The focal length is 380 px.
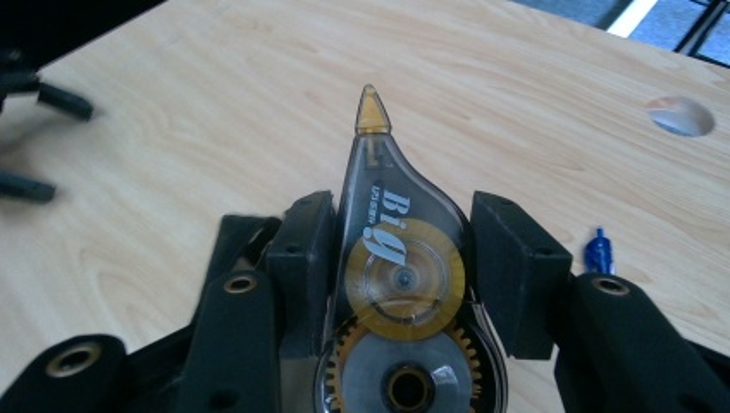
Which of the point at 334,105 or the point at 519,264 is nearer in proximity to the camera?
the point at 519,264

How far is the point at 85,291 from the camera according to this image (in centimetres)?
25.7

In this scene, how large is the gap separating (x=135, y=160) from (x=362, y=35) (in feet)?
0.84

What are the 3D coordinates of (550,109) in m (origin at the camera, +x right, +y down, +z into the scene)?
(0.162, -0.085, 0.326)

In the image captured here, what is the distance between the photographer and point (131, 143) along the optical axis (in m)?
0.33

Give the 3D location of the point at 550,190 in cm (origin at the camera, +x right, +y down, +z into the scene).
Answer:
(13.9, -1.2, 28.0)

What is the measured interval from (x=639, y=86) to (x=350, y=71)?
26.5cm

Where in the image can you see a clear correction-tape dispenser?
[388,197]

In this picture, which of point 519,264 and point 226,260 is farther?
point 226,260

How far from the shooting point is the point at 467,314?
8.9 centimetres

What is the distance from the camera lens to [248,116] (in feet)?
1.12

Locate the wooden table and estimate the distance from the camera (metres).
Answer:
(214, 104), 0.356 metres

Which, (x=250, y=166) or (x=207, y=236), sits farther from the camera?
(x=250, y=166)

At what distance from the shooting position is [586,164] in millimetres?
291

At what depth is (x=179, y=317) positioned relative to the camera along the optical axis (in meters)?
0.24

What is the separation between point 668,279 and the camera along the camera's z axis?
0.779ft

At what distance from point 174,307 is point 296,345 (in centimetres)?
20.7

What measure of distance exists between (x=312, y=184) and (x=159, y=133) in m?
0.16

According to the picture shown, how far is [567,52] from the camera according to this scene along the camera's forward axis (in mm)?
367
